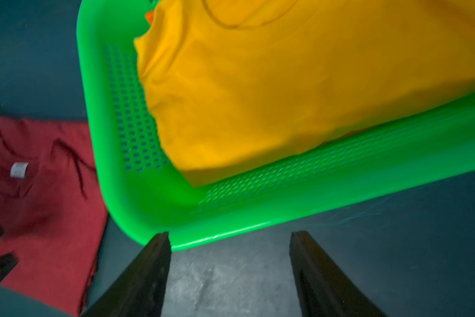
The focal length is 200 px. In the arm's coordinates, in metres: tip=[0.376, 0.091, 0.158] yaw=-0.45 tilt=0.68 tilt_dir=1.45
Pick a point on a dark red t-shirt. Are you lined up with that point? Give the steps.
Dark red t-shirt: pixel (48, 208)
Going straight down, the gripper lands at: (246, 223)
Offset right in the image ≈ -0.301 m
Offset up in the image ≈ -0.014 m, ignoring height (the point only appears above the landing spot because of the viewpoint)
Image right, in the arm's axes = (cos(yaw), sin(yaw)) = (cos(-0.45), sin(-0.45)) = (0.900, -0.435)
Image up, in the arm's axes = (-sin(yaw), cos(yaw)) = (0.435, 0.900)
Move = offset right × image right + offset up × image up = -0.301 × (0.900, -0.435) + (-0.014) × (0.435, 0.900) = (-0.277, 0.118) m
Target = tip + move = (0.376, 0.091) + (-0.277, 0.118) = (0.099, 0.209) m
Distance to move = √((-0.277)² + 0.118²) = 0.301 m
Lined up (within 0.02 m)? 0.301 ≥ 0.02, so no
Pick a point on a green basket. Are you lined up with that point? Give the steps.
Green basket: pixel (460, 138)
Going straight down, the gripper lands at: (246, 223)
Offset right in the image ≈ 0.146 m
Offset up in the image ≈ 0.057 m
Image right, in the arm's axes = (cos(yaw), sin(yaw)) = (cos(-0.45), sin(-0.45)) = (0.900, -0.435)
Image up, in the arm's axes = (-sin(yaw), cos(yaw)) = (0.435, 0.900)
Move = offset right × image right + offset up × image up = 0.146 × (0.900, -0.435) + 0.057 × (0.435, 0.900) = (0.156, -0.012) m
Target = tip + move = (0.376, 0.091) + (0.156, -0.012) = (0.532, 0.079) m
Distance to move = √(0.156² + (-0.012)²) = 0.156 m
Lined up (within 0.02 m)? 0.156 ≥ 0.02, so no
